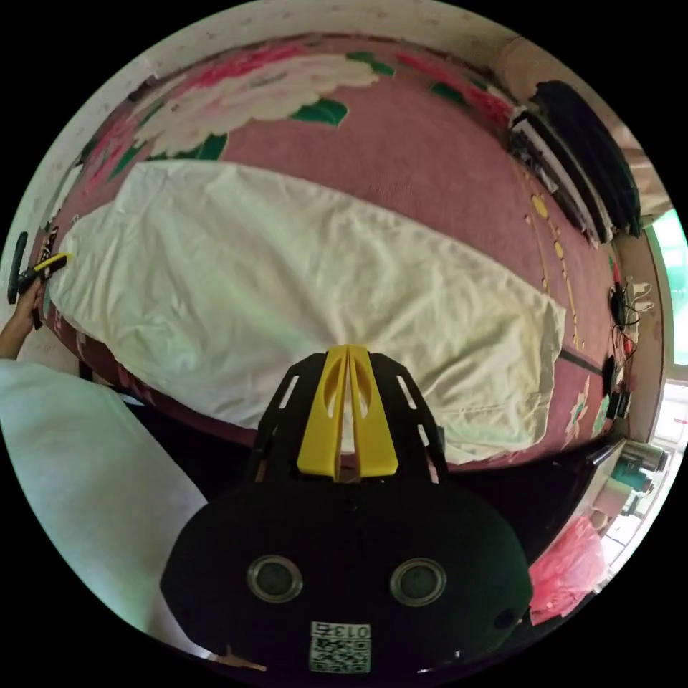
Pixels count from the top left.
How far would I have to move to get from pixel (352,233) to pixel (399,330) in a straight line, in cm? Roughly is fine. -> 14 centimeters
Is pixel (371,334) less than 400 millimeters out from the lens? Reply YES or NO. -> YES
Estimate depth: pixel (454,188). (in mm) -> 259 millimeters
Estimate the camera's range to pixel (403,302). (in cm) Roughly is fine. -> 25 centimeters
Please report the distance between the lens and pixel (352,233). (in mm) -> 235 millimeters
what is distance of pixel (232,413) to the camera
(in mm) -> 230 millimeters
